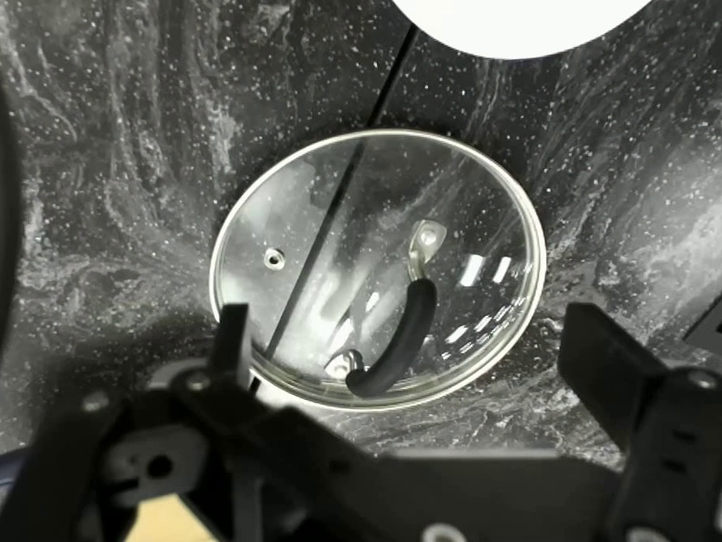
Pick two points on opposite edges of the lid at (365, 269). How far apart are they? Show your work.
Real size ≈ 17.2 cm
Edge pixels: (211, 269), (544, 269)
Apparent size = 544 - 211 = 333 px
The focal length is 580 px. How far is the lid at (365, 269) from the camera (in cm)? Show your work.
Distance = focal length × real size / apparent size = 580 × 17.2 / 333 = 30.0 cm
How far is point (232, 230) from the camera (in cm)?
28.7
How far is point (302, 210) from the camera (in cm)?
28.2
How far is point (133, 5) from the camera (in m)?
0.234
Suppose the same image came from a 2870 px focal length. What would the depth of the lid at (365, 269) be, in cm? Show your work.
Distance = focal length × real size / apparent size = 2870 × 17.2 / 333 = 148.2 cm
